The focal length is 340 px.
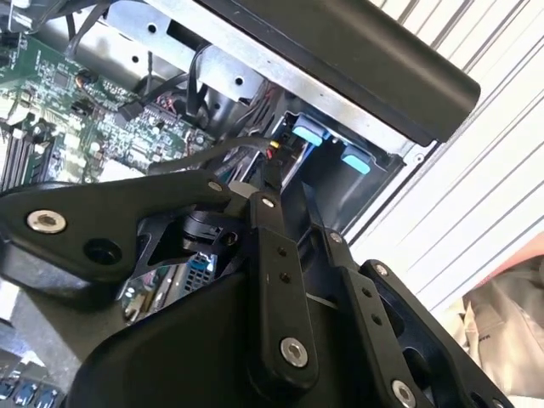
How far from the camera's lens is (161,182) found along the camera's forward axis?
0.097 metres

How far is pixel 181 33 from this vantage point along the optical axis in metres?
0.208

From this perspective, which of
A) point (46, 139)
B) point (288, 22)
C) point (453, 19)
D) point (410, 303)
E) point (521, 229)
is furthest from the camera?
point (521, 229)

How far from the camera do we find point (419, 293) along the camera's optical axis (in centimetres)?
45.0

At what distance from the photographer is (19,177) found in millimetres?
330

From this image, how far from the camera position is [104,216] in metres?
0.075

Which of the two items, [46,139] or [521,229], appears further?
[521,229]

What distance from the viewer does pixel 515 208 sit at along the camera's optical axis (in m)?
0.379

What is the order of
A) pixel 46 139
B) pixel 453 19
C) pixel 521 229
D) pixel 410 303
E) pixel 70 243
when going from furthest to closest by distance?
pixel 521 229, pixel 46 139, pixel 453 19, pixel 410 303, pixel 70 243

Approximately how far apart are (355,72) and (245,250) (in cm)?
10.1

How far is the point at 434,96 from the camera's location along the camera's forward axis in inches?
6.10

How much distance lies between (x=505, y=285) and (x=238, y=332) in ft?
2.560

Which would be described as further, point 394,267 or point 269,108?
point 394,267

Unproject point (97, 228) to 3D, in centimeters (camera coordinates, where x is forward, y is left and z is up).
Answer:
(7.1, 3.7, -0.5)

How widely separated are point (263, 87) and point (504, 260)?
388mm

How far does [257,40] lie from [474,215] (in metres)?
0.349

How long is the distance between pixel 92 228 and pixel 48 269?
12mm

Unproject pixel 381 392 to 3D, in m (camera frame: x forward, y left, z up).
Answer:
(0.063, -0.021, -0.036)

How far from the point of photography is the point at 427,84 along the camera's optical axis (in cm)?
15.3

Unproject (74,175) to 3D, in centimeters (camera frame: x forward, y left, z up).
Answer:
(34.3, 20.2, 2.9)

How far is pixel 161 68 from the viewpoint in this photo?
301 millimetres

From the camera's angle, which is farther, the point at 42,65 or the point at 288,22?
the point at 42,65

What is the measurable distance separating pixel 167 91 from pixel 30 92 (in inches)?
5.04
